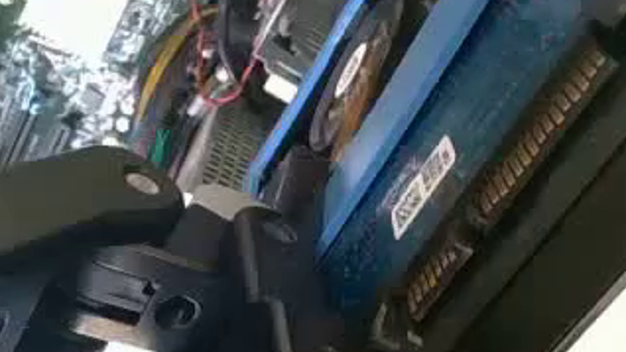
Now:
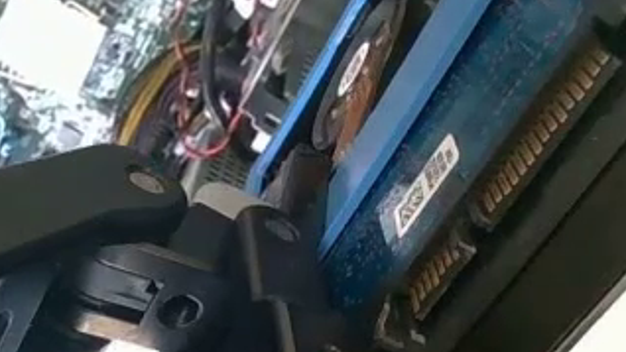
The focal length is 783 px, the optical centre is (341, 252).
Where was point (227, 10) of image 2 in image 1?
out of view
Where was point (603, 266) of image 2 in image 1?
on the gripper
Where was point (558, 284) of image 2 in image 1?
on the gripper
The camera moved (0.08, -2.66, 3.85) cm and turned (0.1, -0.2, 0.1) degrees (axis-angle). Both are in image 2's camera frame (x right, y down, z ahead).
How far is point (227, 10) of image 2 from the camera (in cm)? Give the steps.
In image 1: out of view, so can't triangulate
Depth by eye: about 32.9 cm
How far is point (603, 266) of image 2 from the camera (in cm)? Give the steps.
In image 1: it moves with the camera, so can't triangulate
Depth by eye: about 9.3 cm
